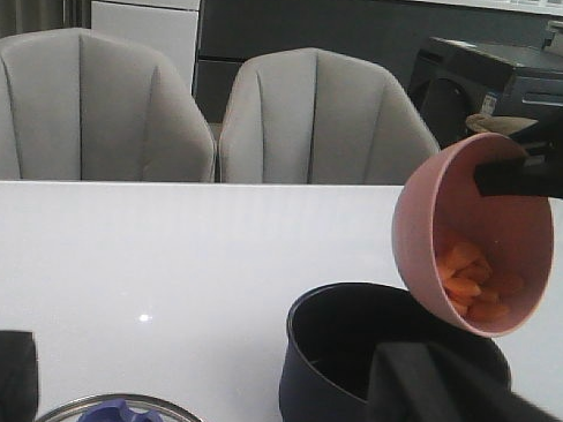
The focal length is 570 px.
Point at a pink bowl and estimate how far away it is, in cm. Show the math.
Position in the image: (511, 227)
Opposite edges: (435, 156), (517, 327)
Size in the image = √((517 − 435)² + (327 − 156)²) = 190 px
True size ≈ 12.9 cm
Distance from the camera = focal length × true size / size in the image = 570 × 12.9 / 190 = 38.7 cm
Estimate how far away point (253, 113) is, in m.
1.135
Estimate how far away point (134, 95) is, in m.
1.080
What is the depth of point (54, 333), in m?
0.553
